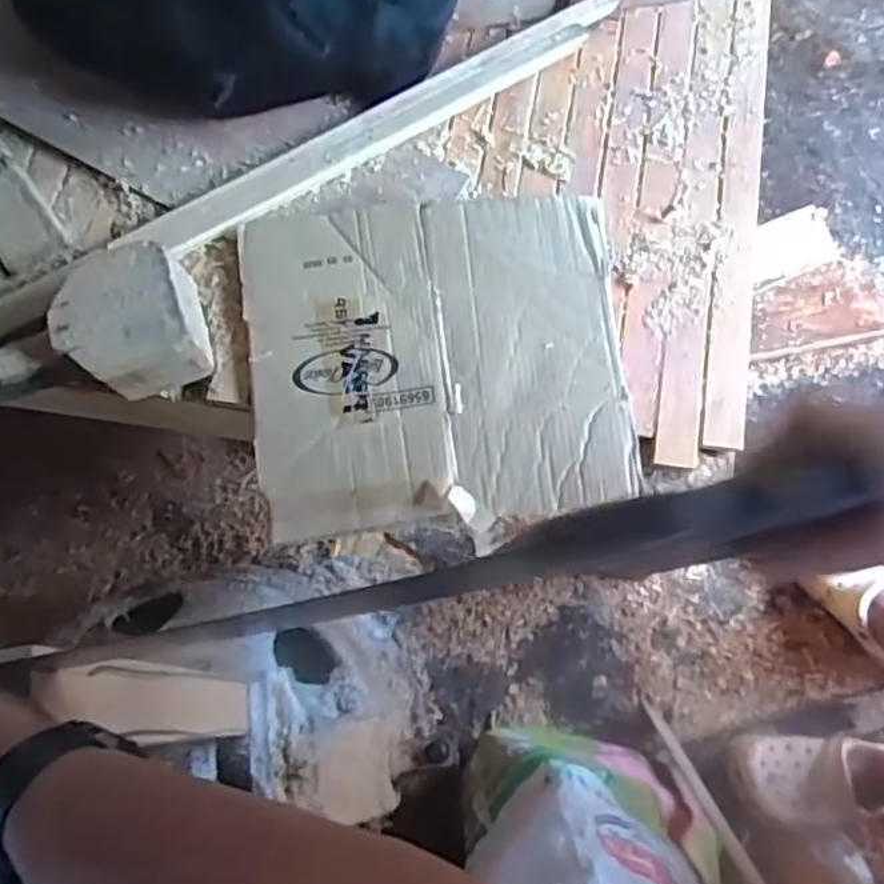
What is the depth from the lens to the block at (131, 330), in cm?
75.0
